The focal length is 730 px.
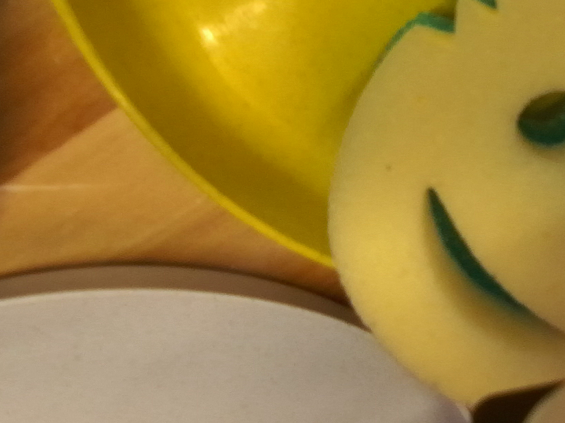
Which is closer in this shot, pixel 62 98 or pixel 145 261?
pixel 62 98

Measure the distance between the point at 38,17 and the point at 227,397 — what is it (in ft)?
0.444

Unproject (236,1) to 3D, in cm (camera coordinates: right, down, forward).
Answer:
(-1.0, -4.8, 17.1)

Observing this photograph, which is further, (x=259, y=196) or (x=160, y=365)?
(x=160, y=365)

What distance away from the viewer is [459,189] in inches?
5.79

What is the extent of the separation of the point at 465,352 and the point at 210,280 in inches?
3.06

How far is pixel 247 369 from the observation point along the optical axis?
24.6 cm

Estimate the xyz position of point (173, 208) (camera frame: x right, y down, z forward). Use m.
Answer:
(-0.029, -0.001, 0.209)

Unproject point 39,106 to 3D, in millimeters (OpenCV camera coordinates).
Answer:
(-56, -25, 188)

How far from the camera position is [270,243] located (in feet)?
0.721

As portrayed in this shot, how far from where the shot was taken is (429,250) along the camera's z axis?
0.504ft

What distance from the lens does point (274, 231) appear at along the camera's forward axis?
185mm

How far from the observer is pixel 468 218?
0.488 feet

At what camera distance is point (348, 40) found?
179 mm

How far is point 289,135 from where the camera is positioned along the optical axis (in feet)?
0.633

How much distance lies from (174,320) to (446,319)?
99 millimetres

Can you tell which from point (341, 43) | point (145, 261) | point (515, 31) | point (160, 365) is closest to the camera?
point (515, 31)

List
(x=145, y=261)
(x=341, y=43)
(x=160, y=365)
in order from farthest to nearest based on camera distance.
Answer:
(x=160, y=365) > (x=145, y=261) > (x=341, y=43)

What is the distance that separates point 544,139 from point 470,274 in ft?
0.114

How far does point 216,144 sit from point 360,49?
4.2cm

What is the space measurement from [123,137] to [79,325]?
0.207 feet

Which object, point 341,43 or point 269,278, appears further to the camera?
point 269,278

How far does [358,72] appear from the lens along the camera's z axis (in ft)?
0.604
